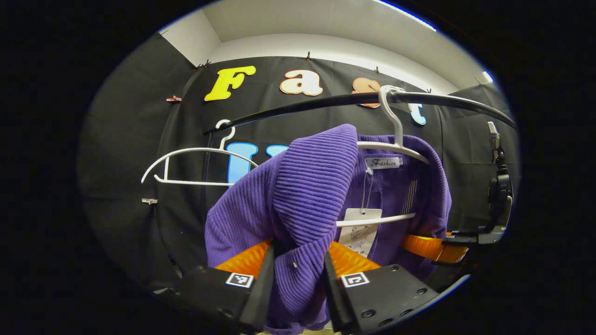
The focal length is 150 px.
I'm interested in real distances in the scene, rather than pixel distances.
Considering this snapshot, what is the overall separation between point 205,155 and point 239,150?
0.824 ft

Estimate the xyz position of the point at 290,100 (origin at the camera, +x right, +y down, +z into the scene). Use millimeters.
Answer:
(-37, -395, 671)

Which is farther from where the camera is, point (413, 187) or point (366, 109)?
point (366, 109)

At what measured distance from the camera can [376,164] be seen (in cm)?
14.9

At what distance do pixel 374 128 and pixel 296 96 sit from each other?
43.6 centimetres

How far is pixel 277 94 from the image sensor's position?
673 millimetres

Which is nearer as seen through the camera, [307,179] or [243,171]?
[307,179]

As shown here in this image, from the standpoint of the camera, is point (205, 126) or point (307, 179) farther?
point (205, 126)

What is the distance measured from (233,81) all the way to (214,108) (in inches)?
8.75

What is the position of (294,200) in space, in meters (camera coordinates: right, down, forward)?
(-0.002, 0.022, 0.095)

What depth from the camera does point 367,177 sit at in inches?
5.97

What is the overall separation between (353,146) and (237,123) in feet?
0.94

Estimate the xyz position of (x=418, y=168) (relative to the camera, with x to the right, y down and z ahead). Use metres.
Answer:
(0.155, -0.002, 0.146)

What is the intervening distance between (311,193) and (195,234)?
0.89 m

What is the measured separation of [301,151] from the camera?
108mm

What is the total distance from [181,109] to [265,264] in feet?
3.43

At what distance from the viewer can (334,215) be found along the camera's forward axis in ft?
0.29

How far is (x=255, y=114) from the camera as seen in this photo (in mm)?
264

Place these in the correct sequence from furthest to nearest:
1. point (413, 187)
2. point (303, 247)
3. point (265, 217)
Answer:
1. point (413, 187)
2. point (265, 217)
3. point (303, 247)

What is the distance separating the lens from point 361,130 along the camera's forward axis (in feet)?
2.17

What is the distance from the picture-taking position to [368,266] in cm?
7.0

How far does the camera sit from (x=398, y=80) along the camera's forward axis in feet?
2.29

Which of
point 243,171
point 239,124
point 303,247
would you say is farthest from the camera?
point 243,171
